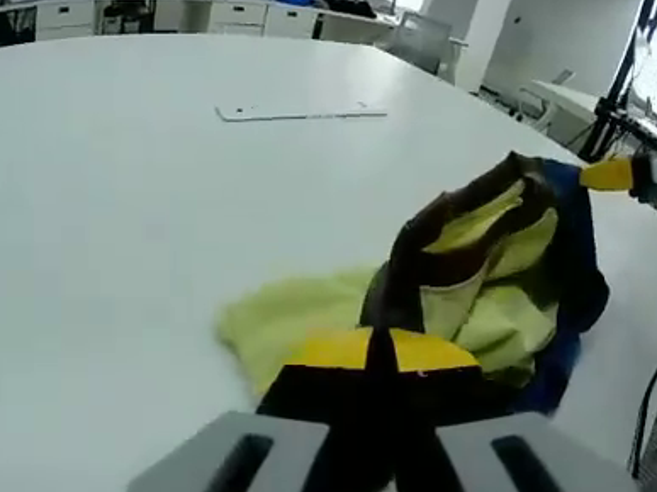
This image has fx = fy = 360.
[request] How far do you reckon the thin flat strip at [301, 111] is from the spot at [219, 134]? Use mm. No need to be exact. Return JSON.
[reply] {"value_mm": 158}
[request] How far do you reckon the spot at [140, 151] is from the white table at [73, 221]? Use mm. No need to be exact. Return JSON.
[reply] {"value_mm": 128}
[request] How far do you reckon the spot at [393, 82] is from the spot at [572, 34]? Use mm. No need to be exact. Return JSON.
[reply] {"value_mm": 4612}
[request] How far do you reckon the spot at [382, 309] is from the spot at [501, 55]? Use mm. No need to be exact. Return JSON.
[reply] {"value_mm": 5515}
